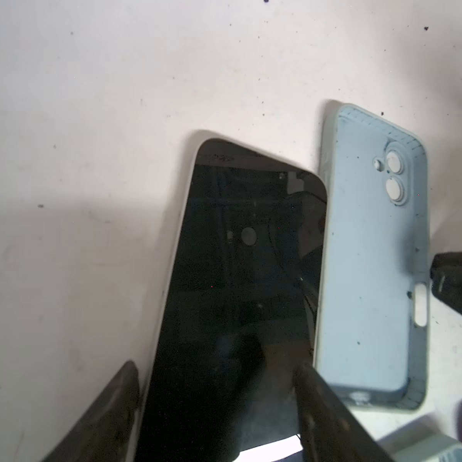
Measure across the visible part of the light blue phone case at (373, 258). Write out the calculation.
Actual span: about 15.5 cm
Edge pixels: (369, 404), (377, 116)
Span in pixels = sqrt((377 - 369)^2 + (404 - 116)^2) = 288 px
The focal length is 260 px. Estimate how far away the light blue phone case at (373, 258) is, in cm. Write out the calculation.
Depth = focal length * actual span / span in pixels = 260 * 15.5 / 288 = 14.0 cm
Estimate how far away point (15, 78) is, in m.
0.099
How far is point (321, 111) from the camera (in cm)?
15.3
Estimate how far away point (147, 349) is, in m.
0.101
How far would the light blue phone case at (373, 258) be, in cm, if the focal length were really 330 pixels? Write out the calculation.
Depth = focal length * actual span / span in pixels = 330 * 15.5 / 288 = 17.8 cm
